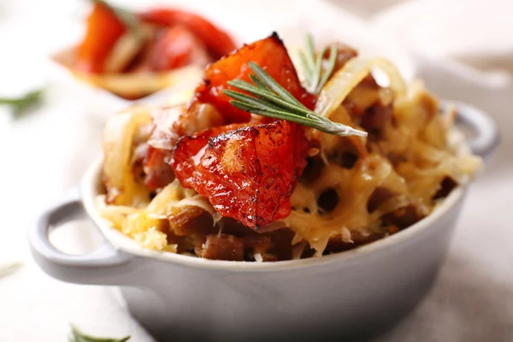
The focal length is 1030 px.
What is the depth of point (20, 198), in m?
0.380
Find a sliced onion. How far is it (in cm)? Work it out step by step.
Location: (123, 157)
Opposite edges: (122, 204), (124, 111)
Span in the image = √((124 − 122)² + (204 − 111)²) = 93 px
True span ≈ 2.7 cm
Distance from the camera = focal length × true span / span in the image = 1030 × 2.7 / 93 = 29.9 cm
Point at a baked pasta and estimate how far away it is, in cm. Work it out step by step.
Location: (280, 162)
Opposite edges: (103, 183), (475, 157)
Span in the image = √((475 − 103)² + (183 − 157)²) = 373 px
True span ≈ 10.4 cm
Distance from the camera = focal length × true span / span in the image = 1030 × 10.4 / 373 = 28.7 cm
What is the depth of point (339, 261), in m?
0.272
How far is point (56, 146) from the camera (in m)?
0.416
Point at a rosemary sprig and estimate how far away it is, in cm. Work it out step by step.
Location: (280, 103)
Opposite edges: (229, 82), (366, 135)
Span in the image = √((366 − 229)² + (135 − 82)²) = 147 px
True span ≈ 3.9 cm
Distance from the camera = focal length × true span / span in the image = 1030 × 3.9 / 147 = 27.3 cm
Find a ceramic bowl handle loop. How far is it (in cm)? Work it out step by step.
Location: (75, 264)
Opposite edges: (38, 220), (119, 282)
Span in the image = √((119 − 38)² + (282 − 220)²) = 102 px
True span ≈ 2.7 cm
Distance from the camera = focal length × true span / span in the image = 1030 × 2.7 / 102 = 27.3 cm
